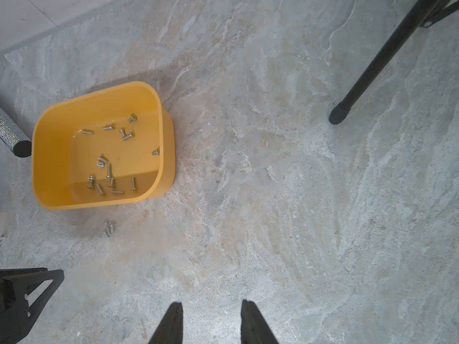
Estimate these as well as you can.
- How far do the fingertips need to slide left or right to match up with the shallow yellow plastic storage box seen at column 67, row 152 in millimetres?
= left by 288
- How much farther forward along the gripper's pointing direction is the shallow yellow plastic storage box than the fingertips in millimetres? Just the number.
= 340
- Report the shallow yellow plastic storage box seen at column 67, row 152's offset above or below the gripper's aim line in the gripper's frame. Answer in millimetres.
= down by 34
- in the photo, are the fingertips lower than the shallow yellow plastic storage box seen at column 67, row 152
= yes
